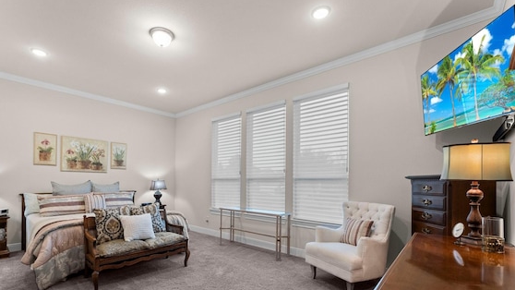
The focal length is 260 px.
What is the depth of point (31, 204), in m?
4.18
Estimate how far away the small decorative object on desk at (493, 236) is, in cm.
159.5
